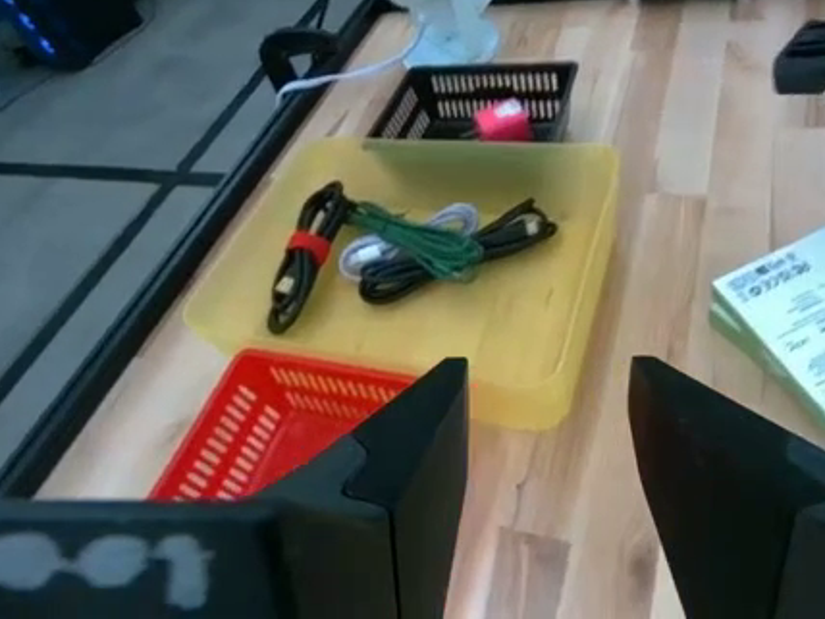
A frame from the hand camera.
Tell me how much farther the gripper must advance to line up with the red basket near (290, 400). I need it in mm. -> Something like 252 millimetres.
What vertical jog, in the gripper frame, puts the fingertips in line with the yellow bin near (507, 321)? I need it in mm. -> The up/down offset of the yellow bin near (507, 321) from the tool axis, in gripper coordinates, is 116 millimetres down.
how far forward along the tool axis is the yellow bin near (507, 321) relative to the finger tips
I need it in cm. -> Still 29.0 centimetres.
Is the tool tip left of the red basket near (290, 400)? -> no
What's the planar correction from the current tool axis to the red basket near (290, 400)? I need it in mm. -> It's 145 millimetres to the left and 155 millimetres down.
